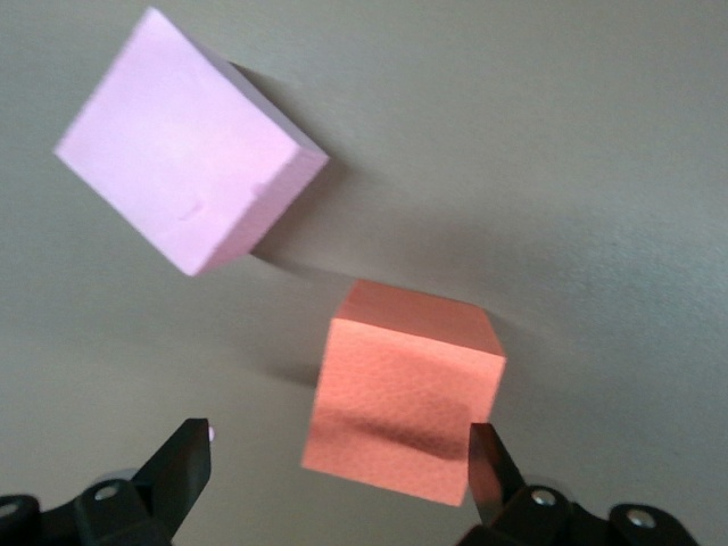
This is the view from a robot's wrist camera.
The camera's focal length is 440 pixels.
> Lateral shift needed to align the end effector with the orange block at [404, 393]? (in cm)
Laterally, the orange block at [404, 393] lies away from the gripper tips by 2.3 centimeters to the right.
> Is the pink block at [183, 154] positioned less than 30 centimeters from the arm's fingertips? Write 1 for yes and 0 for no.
1
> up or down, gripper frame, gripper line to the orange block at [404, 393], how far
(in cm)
Viewed through the wrist-mounted camera, the orange block at [404, 393] is displaced vertically from the gripper's boresight by 2.4 centimeters up.
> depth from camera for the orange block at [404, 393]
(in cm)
Looking through the camera, the orange block at [404, 393] is about 15.0 centimeters away.
